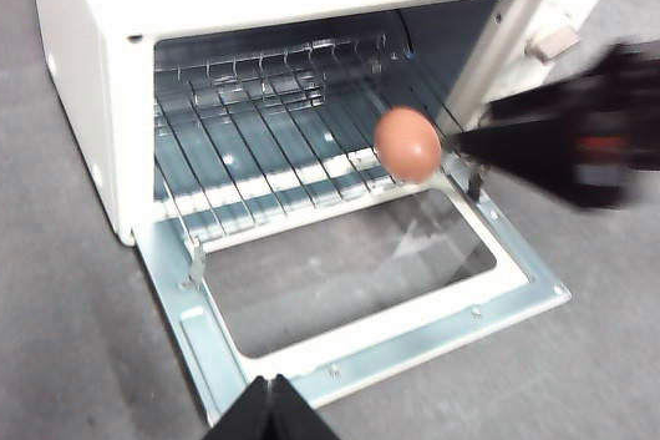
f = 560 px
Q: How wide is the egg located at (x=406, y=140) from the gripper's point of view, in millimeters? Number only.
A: 44
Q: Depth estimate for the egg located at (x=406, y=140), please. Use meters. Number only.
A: 0.381
